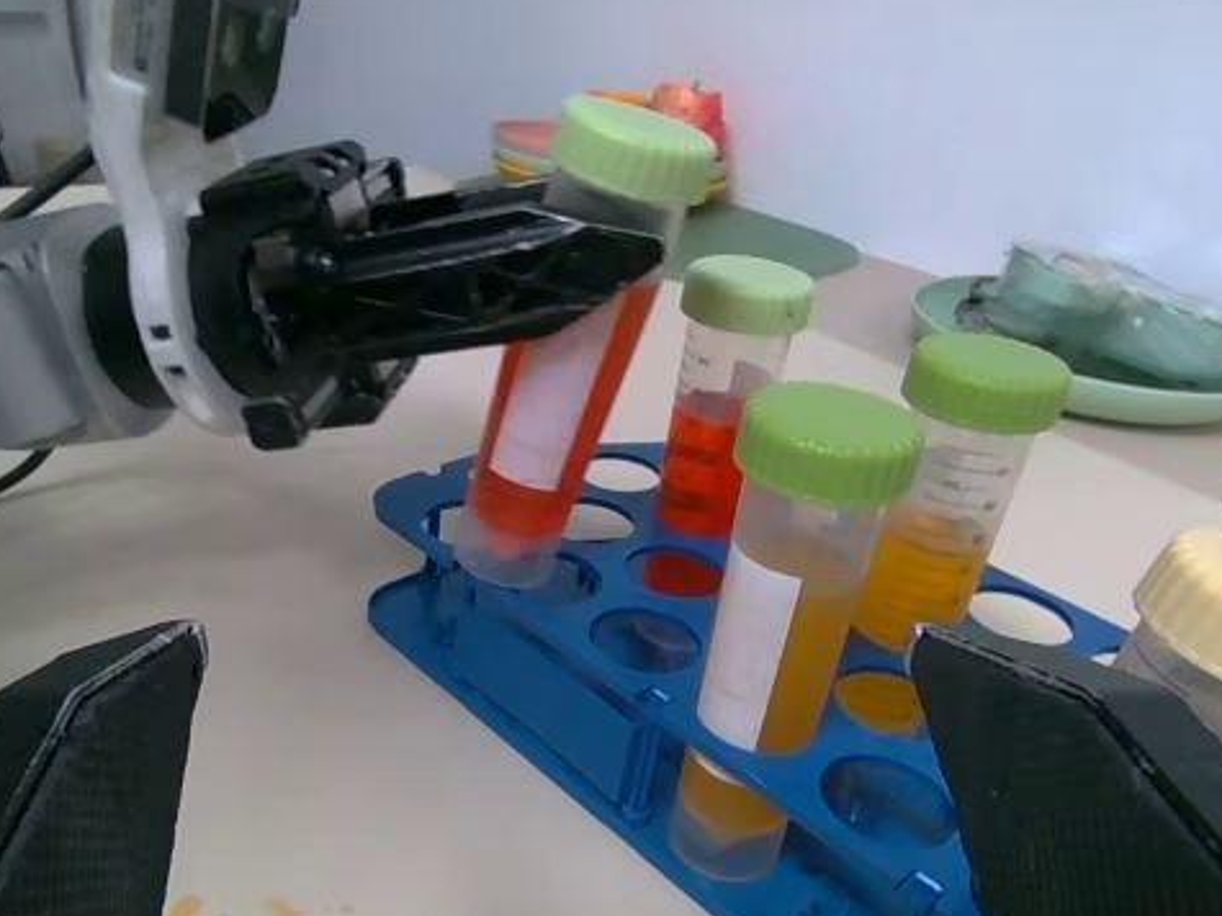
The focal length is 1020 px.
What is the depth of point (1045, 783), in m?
0.078
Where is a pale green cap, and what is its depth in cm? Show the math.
Position in the image: (623, 150)
Edge pixels: (557, 126), (708, 177)
Size in pixels = √((708 − 557)² + (177 − 126)²) = 159 px
Physical size ≈ 3.4 cm
Depth = focal length × physical size / size in pixels = 1020 × 3.4 / 159 = 21.8 cm
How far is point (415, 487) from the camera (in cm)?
31.6
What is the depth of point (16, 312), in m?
0.260
